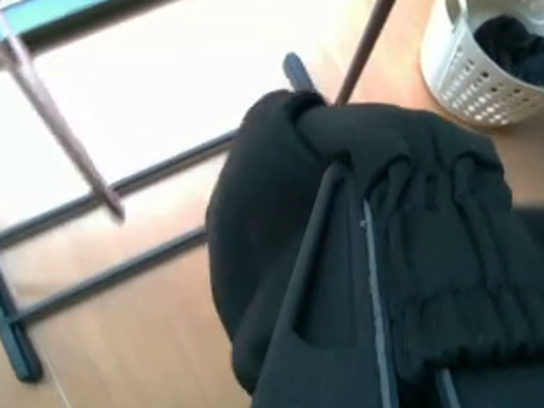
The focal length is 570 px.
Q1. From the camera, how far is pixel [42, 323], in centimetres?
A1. 121

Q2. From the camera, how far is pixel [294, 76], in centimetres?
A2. 130

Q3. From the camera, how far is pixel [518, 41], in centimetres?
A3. 133

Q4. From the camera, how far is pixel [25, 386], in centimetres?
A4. 118

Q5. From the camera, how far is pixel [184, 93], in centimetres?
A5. 132

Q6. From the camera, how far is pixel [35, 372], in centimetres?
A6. 117

